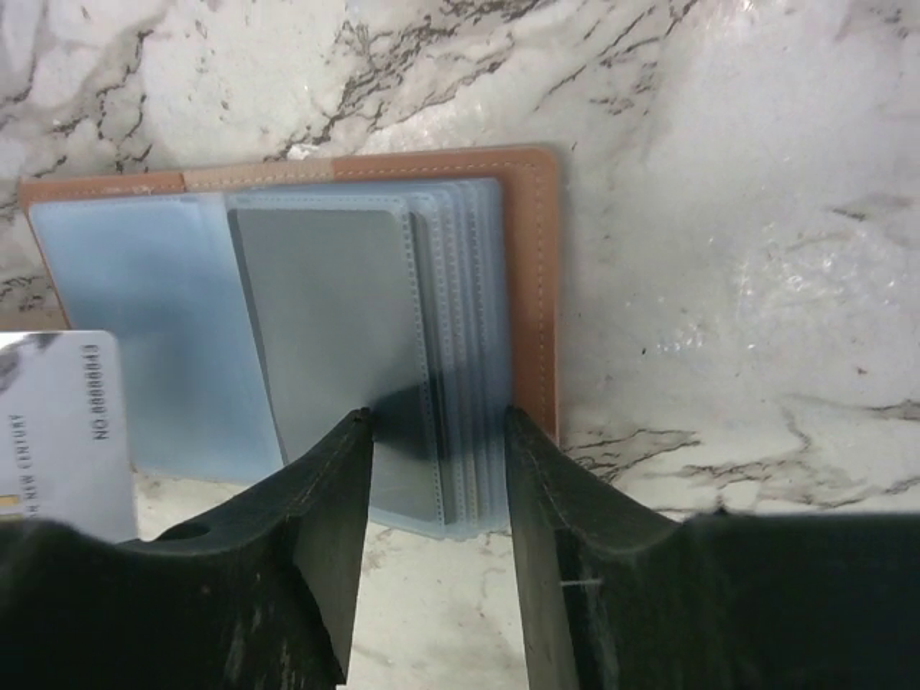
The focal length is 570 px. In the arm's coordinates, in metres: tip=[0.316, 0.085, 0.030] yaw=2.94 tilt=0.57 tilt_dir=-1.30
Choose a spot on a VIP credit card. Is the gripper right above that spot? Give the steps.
VIP credit card: pixel (65, 466)
Spot straight below the gripper: (442, 422)
Gap right in the picture: about -0.083 m
Gap up in the picture: about -0.002 m
Picture right, in the arm's axes = (cos(yaw), sin(yaw)) = (cos(2.94), sin(2.94)) = (-0.980, 0.200)
Picture up, in the arm's axes = (-sin(yaw), cos(yaw)) = (-0.200, -0.980)
Move = gap right * picture right + gap up * picture up = -0.083 * (-0.980, 0.200) + (-0.002) * (-0.200, -0.980) = (0.082, -0.015) m
Goal = tip + move = (0.316, 0.085) + (0.082, -0.015) = (0.398, 0.070) m
Length of the move = sqrt(0.082^2 + (-0.015)^2) = 0.083 m
Lined up (within 0.02 m)? 0.083 >= 0.02, so no
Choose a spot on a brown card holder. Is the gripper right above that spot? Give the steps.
Brown card holder: pixel (525, 171)
Spot straight below the gripper: (442, 422)
Gap right in the picture: about 0.019 m
Gap up in the picture: about 0.063 m
Picture right, in the arm's axes = (cos(yaw), sin(yaw)) = (cos(2.94), sin(2.94)) = (-0.980, 0.200)
Picture up, in the arm's axes = (-sin(yaw), cos(yaw)) = (-0.200, -0.980)
Move = gap right * picture right + gap up * picture up = 0.019 * (-0.980, 0.200) + 0.063 * (-0.200, -0.980) = (-0.031, -0.058) m
Goal = tip + move = (0.316, 0.085) + (-0.031, -0.058) = (0.285, 0.027) m
Length of the move = sqrt((-0.031)^2 + (-0.058)^2) = 0.066 m
Lined up (within 0.02 m)? 0.066 >= 0.02, so no
